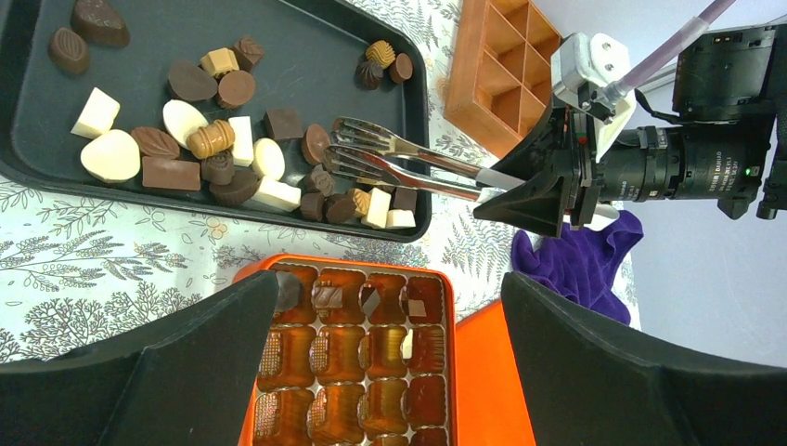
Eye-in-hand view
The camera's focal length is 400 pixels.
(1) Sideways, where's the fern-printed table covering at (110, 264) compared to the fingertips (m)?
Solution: left 0.184 meters
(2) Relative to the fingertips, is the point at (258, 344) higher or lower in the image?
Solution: lower
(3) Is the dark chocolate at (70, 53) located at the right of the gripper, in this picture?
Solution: no
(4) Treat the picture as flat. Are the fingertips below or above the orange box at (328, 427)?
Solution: above
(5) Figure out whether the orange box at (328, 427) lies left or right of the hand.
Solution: left
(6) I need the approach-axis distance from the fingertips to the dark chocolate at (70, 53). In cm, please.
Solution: about 17.0 centimeters
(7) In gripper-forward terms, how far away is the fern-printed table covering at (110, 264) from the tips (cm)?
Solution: about 6.6 centimeters
